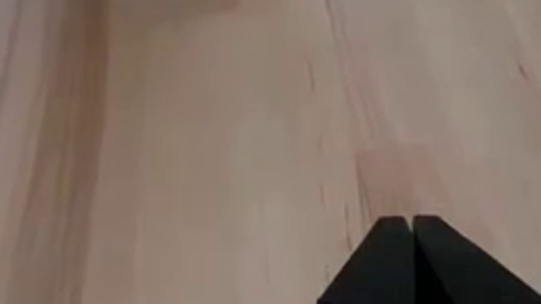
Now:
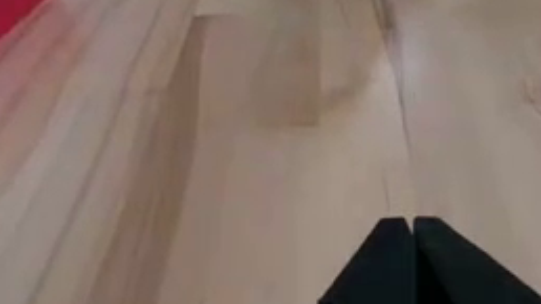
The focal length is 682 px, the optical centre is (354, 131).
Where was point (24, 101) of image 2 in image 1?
out of view
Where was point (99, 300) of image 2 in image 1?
[33, 225]
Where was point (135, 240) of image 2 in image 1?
[60, 156]
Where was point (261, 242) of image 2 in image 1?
[189, 147]
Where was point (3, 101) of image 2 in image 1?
out of view
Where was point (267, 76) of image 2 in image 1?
out of view
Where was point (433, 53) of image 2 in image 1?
out of view
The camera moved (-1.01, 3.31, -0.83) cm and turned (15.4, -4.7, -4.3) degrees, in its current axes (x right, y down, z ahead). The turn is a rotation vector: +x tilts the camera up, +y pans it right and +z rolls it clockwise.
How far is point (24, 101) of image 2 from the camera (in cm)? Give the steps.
Match in image 1: out of view, so can't triangulate
Depth by eye ~ 39.8 cm
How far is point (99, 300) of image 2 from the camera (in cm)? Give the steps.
Match in image 1: (33, 225)
Lens distortion: small
Without the rotation = (33, 225) rotated by (-15.4, 4.7, 4.3) degrees = (66, 392)
Disparity in y = 392 - 300 = 92 px
Pixels from centre = 392 - 131 = 261 px
Depth = (focal length * move down - pixels from centre * move ahead) / disparity = (682 * 3.31 - 261 * (-0.83)) / 92 = (2257.42 - (-216.63)) / 92 = 2474.05 / 92 = 26.9 cm
